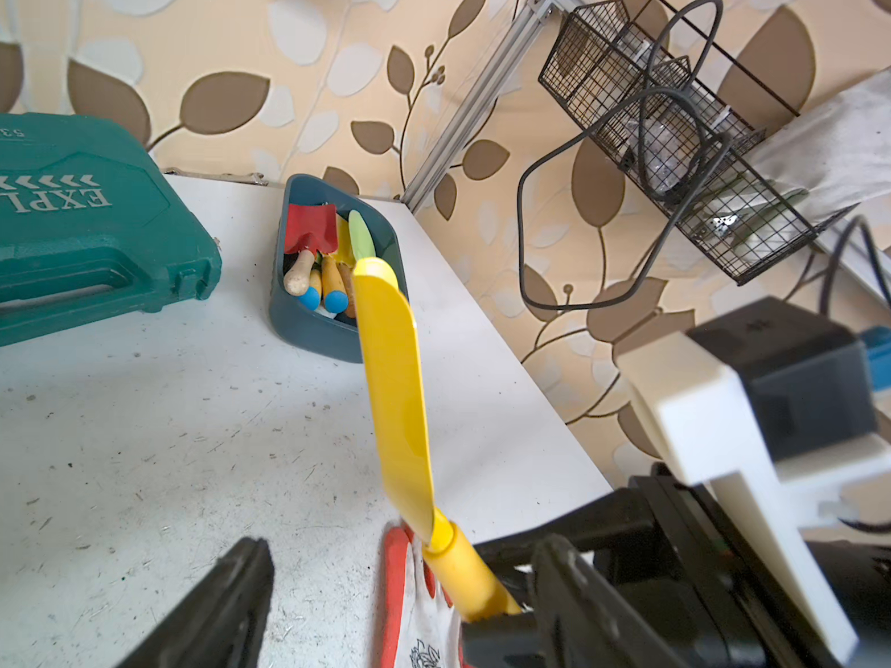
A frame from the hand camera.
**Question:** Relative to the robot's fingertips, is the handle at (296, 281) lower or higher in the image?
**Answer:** Higher.

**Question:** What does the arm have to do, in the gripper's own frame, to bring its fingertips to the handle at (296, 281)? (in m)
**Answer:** Left by 0.104 m, down by 0.032 m, forward by 0.295 m.

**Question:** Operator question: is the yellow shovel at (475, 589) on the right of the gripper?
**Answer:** Yes.

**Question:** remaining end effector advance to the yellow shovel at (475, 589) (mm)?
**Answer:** 27 mm.

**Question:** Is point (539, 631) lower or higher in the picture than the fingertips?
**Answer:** Lower.

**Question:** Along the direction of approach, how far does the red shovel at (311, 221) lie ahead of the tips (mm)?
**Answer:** 422 mm.

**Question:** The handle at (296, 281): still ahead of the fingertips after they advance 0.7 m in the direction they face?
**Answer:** No.

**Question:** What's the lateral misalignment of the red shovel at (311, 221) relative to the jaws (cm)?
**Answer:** Left by 11.3 cm.

